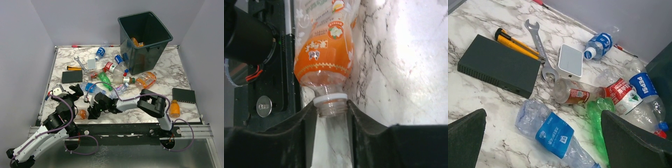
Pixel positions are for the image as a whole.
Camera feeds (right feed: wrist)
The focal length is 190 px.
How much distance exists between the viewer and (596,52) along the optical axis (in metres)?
0.574

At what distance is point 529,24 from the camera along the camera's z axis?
1.856ft

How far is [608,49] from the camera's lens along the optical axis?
601mm

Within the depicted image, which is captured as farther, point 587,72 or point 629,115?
point 587,72

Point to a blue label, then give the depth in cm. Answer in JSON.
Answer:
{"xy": [555, 134], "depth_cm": 35.9}

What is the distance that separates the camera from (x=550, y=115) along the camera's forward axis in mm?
375

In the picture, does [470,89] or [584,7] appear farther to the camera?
[584,7]

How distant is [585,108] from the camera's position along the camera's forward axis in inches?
18.91

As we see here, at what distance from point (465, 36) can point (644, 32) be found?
578mm

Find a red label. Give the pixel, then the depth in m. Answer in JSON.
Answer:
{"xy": [577, 93], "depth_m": 0.418}

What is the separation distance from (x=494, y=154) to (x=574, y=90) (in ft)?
0.661

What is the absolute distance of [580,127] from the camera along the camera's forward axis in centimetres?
44.0

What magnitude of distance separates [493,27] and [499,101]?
0.722ft

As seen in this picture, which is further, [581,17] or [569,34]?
[581,17]

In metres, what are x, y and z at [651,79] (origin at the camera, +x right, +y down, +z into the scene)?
(0.283, -0.013, 0.605)

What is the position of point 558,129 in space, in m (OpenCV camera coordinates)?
(-0.004, 0.089, 0.375)

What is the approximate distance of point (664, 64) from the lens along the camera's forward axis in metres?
0.573

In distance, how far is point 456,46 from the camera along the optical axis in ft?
1.376

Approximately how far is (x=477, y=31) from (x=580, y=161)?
0.384 m
